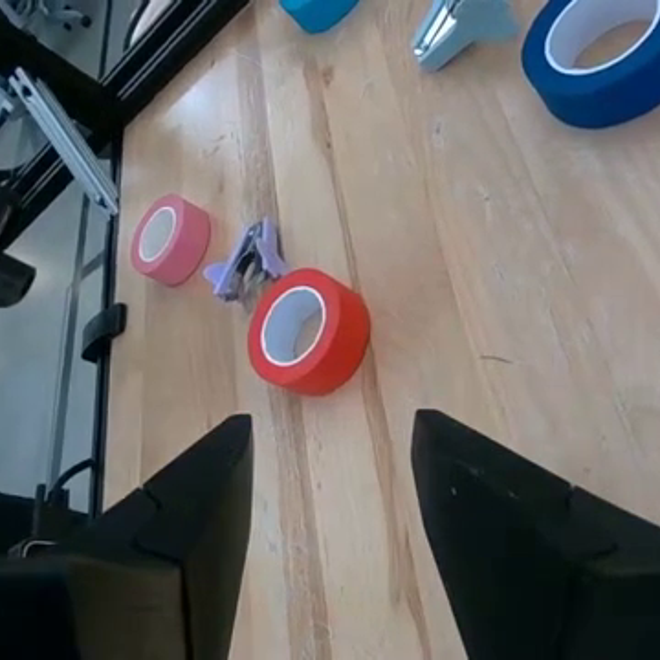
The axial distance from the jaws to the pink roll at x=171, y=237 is 31.0 centimetres.
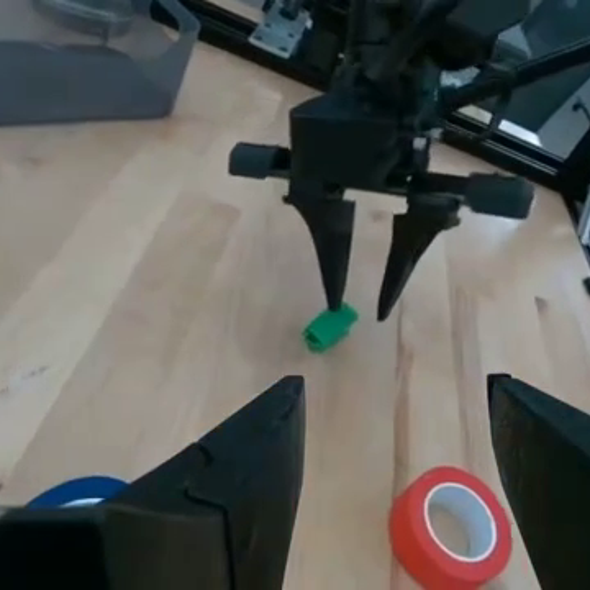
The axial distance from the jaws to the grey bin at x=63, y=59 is 31.4 centimetres.
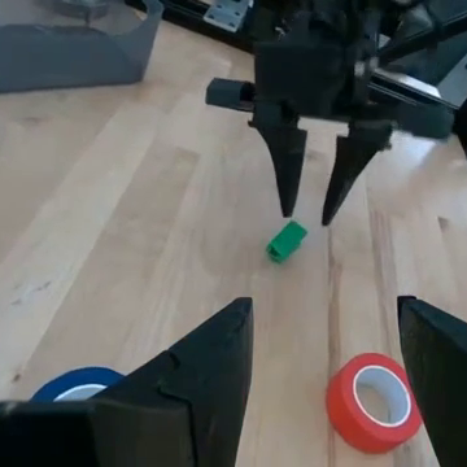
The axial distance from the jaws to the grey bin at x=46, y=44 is 30.9 centimetres.
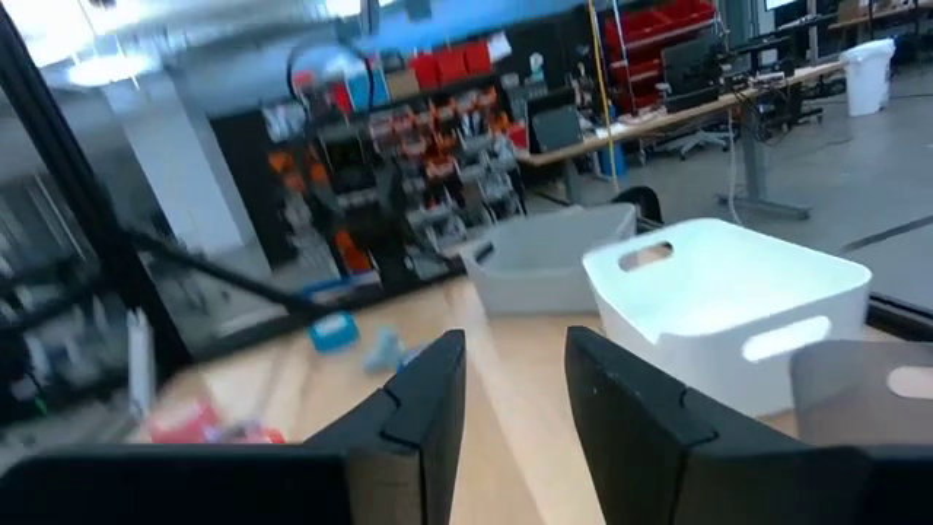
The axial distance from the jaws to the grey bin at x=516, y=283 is 39.0 centimetres.
